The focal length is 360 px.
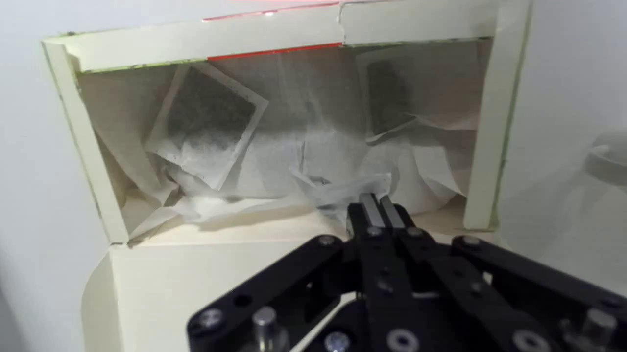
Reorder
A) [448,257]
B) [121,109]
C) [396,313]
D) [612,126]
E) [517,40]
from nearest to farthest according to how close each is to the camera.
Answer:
[396,313] → [448,257] → [517,40] → [121,109] → [612,126]

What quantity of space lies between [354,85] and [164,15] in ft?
0.556

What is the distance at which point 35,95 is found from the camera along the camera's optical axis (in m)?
0.317

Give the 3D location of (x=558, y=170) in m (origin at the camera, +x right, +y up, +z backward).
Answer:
(0.218, 0.006, -0.323)

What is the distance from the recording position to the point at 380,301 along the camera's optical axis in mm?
90

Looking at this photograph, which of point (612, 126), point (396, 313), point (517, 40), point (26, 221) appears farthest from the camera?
point (26, 221)

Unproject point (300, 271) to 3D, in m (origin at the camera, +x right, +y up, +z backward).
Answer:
(-0.004, -0.028, -0.106)

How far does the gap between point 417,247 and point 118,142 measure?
190mm

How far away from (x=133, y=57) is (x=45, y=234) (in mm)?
290

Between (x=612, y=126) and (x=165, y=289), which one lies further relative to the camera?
(x=612, y=126)

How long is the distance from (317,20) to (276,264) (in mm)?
120

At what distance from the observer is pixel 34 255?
0.381 m

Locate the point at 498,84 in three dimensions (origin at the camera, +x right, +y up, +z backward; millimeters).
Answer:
(90, 46, -177)

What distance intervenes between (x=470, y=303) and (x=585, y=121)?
299 mm

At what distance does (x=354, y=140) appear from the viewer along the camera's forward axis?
0.788ft

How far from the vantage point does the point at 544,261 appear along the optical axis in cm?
35.8

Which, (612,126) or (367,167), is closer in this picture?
(367,167)

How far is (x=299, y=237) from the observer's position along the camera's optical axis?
226 mm

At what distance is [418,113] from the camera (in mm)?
231

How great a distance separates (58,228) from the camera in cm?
36.6

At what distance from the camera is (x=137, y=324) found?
24.6 cm

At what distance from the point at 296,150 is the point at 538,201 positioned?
9.49 inches
